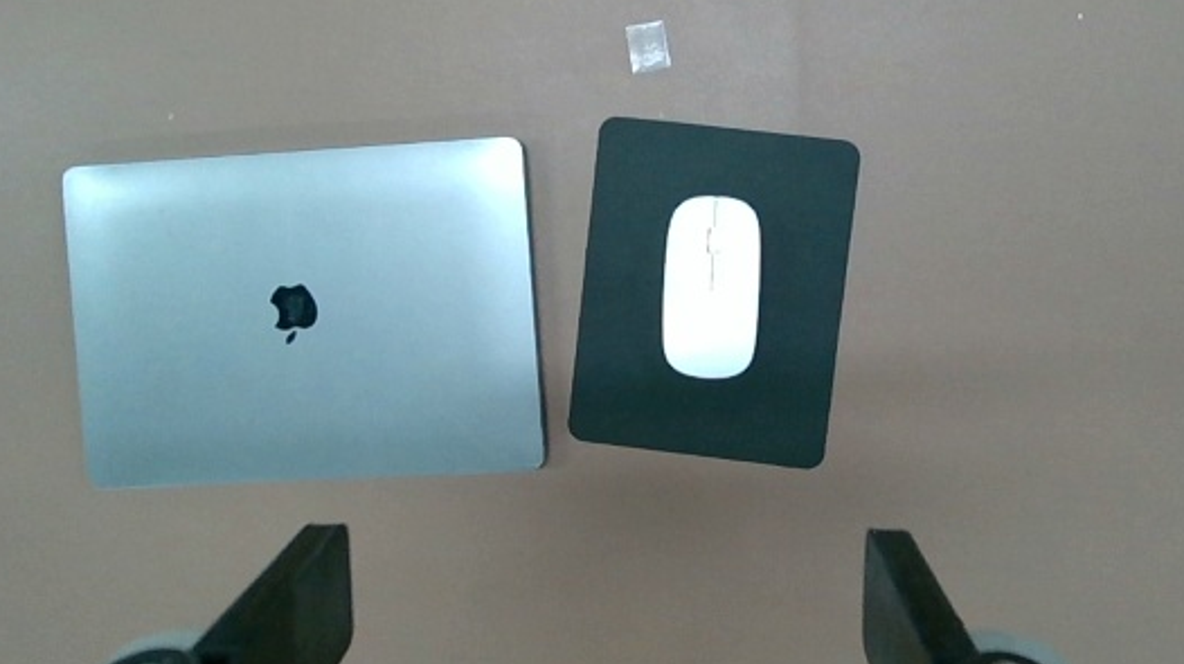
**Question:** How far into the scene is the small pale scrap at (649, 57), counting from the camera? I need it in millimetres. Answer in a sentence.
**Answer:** Measured from the camera, the small pale scrap at (649, 57) is 546 mm away.

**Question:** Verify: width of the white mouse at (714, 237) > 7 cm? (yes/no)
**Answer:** no

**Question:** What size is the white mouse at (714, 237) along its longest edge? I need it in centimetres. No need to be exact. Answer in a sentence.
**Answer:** Measured along its longest side, the white mouse at (714, 237) is about 11 cm.

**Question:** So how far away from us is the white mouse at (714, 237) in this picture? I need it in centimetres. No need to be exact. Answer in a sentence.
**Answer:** The white mouse at (714, 237) has a depth from the camera of 53 cm.

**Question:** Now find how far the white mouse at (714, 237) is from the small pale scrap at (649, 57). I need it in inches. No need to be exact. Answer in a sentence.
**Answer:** In the real scene, the small pale scrap at (649, 57) and the white mouse at (714, 237) are separated by 5 in, point to point.

